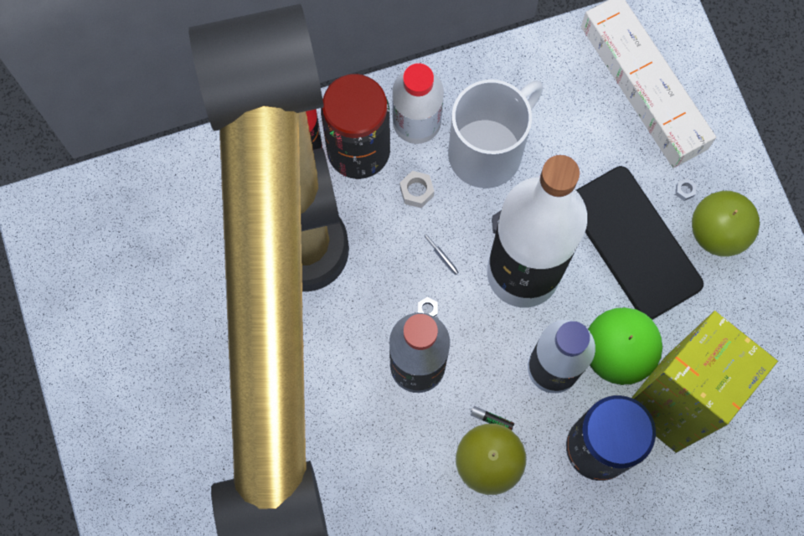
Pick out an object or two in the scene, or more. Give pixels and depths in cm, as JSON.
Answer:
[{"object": "bottle", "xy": [419, 352], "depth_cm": 109.3}]

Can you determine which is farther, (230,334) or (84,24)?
(84,24)

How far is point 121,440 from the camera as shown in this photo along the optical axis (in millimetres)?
1213

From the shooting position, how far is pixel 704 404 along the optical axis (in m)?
1.02

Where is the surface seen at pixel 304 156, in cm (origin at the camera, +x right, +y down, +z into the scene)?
(-7.5, -8.6, 94.0)

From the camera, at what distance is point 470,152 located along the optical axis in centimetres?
119.9

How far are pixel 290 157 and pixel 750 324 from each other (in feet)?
2.05

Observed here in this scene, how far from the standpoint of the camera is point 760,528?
1.19m

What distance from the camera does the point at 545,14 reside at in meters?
2.09

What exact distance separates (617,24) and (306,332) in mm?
461

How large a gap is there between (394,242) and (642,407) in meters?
0.32

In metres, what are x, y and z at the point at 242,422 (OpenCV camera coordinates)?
(-0.113, 0.109, 0.862)

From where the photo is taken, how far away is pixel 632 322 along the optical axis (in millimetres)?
1177

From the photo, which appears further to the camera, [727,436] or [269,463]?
[727,436]

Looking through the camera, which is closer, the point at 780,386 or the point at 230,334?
the point at 230,334

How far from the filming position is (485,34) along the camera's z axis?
6.827 ft

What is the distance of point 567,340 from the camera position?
109.4cm

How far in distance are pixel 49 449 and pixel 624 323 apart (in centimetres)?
106.8
